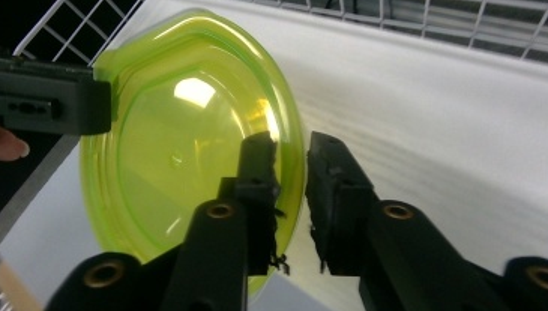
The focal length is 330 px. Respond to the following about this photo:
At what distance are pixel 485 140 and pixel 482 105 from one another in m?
0.02

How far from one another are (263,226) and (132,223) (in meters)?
0.09

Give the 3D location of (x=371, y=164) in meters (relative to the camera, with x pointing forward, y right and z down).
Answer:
(0.172, 0.050, 0.005)

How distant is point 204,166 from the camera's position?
0.14m

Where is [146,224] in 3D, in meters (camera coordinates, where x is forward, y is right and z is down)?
(0.144, -0.057, 0.031)

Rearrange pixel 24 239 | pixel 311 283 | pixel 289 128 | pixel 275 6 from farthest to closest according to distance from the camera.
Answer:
pixel 24 239 → pixel 275 6 → pixel 311 283 → pixel 289 128

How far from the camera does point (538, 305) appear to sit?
0.167 feet

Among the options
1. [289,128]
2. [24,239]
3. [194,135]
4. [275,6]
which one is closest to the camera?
[289,128]

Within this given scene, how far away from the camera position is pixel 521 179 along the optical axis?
148 millimetres

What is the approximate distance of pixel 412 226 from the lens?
62 millimetres

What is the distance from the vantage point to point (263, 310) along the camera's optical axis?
0.16 m

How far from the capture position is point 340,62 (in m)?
0.20

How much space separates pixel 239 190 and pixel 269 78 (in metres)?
0.04

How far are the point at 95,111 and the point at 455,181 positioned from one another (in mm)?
163

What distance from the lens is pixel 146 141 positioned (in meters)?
0.14

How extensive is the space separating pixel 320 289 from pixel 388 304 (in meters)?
0.10

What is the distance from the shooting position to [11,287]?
1.530ft

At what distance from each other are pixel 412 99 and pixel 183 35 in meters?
0.12

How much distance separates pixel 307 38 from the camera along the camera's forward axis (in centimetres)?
21.5

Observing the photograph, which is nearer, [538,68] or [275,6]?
[538,68]

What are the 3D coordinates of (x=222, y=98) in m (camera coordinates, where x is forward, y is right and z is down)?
(0.124, -0.020, -0.022)

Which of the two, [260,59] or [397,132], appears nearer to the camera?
[260,59]

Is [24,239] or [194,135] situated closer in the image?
[194,135]
